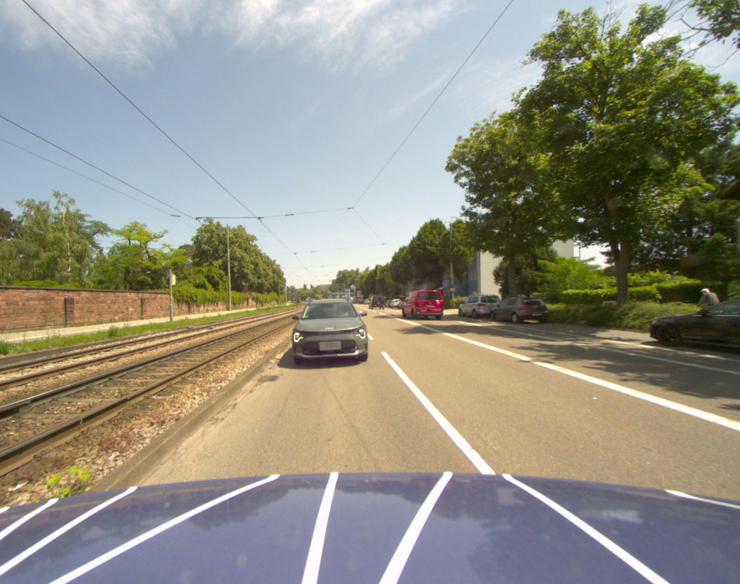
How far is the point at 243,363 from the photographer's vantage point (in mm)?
8634

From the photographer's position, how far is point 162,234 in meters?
49.8

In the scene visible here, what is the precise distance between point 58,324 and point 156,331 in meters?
5.67

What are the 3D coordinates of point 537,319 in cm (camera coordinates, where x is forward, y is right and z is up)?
(1925, 889, -155)

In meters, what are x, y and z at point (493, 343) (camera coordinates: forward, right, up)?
(11.83, 4.07, -1.76)

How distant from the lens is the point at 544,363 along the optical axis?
8239 mm

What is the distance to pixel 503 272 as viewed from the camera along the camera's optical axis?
32.6 metres

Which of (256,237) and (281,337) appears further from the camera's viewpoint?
(256,237)

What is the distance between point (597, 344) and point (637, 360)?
3.11 metres

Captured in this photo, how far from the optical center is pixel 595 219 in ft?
53.6

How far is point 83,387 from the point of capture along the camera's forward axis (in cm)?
617

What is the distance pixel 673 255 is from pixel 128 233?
65024 mm

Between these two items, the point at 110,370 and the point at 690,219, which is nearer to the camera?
the point at 110,370

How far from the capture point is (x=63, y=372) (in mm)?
7670

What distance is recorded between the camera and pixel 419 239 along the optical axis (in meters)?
54.4

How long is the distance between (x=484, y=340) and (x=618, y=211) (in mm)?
9583

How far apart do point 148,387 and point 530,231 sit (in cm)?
2659

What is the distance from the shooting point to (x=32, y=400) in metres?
5.23

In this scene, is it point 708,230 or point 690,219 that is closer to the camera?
point 690,219

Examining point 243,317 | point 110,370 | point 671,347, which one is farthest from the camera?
point 243,317

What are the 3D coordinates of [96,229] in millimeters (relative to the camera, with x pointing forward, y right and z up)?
(64028, -56586, 12850)

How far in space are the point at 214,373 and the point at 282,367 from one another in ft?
5.31

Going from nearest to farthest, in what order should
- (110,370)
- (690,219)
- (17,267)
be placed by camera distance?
(110,370) → (690,219) → (17,267)
